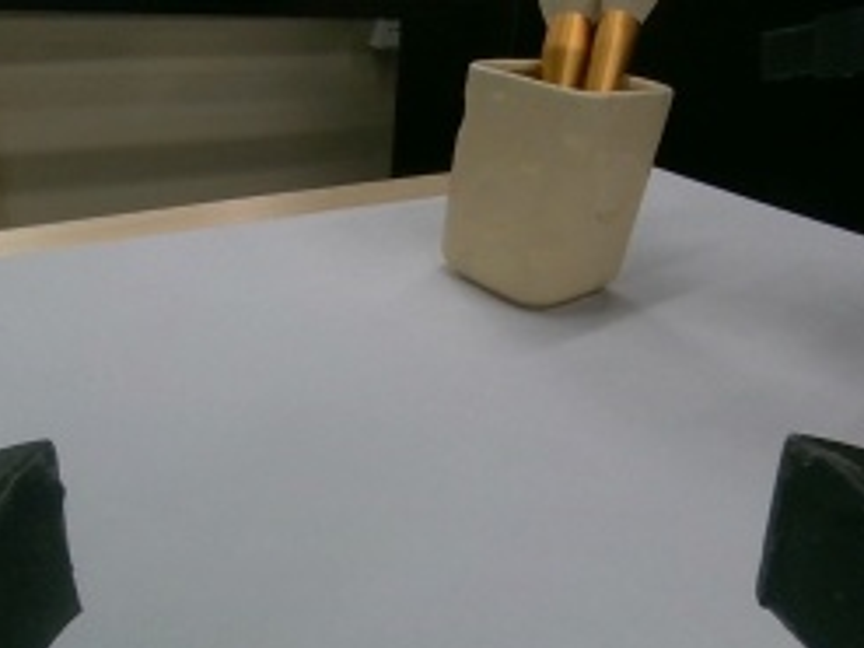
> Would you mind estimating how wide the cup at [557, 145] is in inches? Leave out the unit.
3.7
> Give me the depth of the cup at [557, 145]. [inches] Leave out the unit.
13.6
